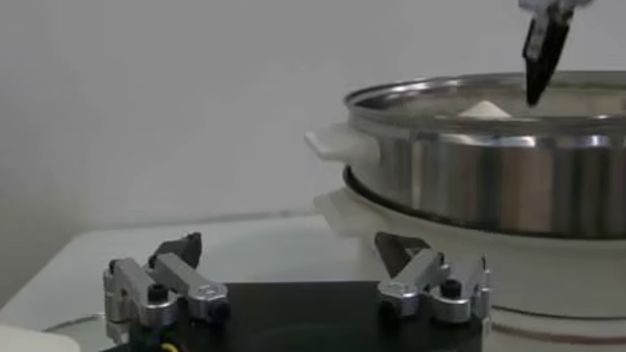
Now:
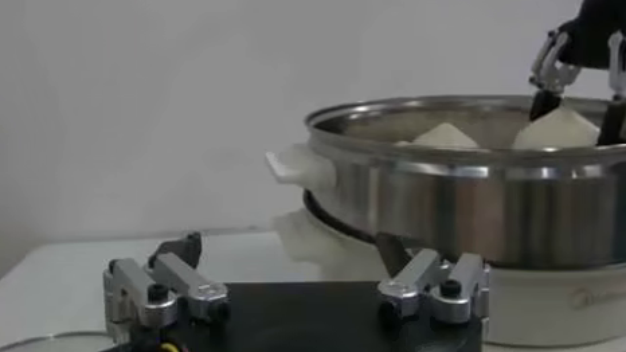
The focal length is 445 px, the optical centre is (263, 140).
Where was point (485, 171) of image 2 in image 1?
[531, 140]
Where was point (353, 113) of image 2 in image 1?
[392, 93]
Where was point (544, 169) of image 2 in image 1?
[595, 137]
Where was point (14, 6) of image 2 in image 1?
[51, 0]
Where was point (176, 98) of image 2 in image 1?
[209, 86]
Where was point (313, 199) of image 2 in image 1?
[354, 177]
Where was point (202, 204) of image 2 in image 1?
[237, 190]
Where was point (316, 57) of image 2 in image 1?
[347, 40]
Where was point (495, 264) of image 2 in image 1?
[544, 235]
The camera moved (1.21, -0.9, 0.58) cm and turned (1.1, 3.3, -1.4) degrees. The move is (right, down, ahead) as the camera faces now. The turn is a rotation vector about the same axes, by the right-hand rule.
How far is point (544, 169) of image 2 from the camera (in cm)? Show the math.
In image 1: (595, 137)
Lens distortion: small
Without the rotation = (595, 137) rotated by (-1.1, -3.3, 1.4) degrees = (557, 153)
Disparity in y = 153 - 169 = -16 px
Pixels from centre = 153 - 140 = 13 px
Depth = (focal length * move down - pixels from centre * move ahead) / disparity = (445 * (-0.9) - 13 * 0.58) / (-16) = (-400.5 - 7.54) / (-16) = -408.04 / (-16) = 25.5 cm
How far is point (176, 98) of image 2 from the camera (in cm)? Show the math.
In image 1: (209, 86)
Lens distortion: small
Without the rotation = (209, 86) rotated by (-1.1, -3.3, 1.4) degrees = (184, 93)
Disparity in x = 184 - 176 = 8 px, too small to triangulate
Depth by eye: about 68.8 cm
